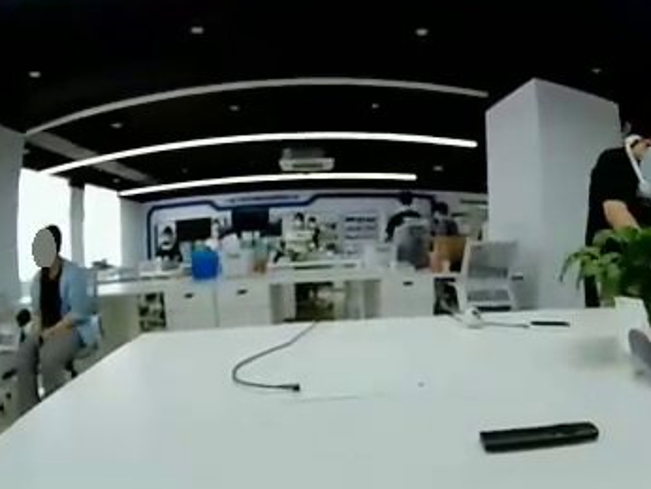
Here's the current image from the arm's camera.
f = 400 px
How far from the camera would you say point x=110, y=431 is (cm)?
Approx. 45.6 centimeters
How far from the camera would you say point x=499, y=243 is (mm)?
Approx. 2694 millimeters
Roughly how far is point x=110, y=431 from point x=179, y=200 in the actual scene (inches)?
Approx. 192.7 inches
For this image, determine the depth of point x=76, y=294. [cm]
Approx. 207.3 centimeters
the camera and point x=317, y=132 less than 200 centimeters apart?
No
